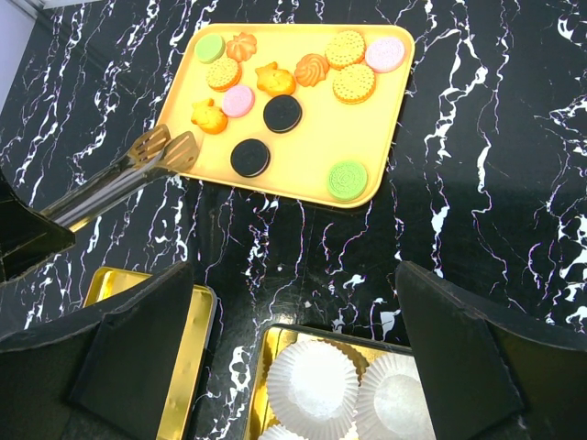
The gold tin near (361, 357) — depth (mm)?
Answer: Estimated at 317 millimetres.
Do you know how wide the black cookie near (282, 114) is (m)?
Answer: The black cookie near (282, 114): about 0.047 metres.
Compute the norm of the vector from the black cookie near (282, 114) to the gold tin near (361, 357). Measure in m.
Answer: The distance is about 0.281 metres.
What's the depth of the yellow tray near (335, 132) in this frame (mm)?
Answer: The camera is 405 millimetres from the yellow tray near (335, 132).
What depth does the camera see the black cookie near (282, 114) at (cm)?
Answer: About 42.4 centimetres.
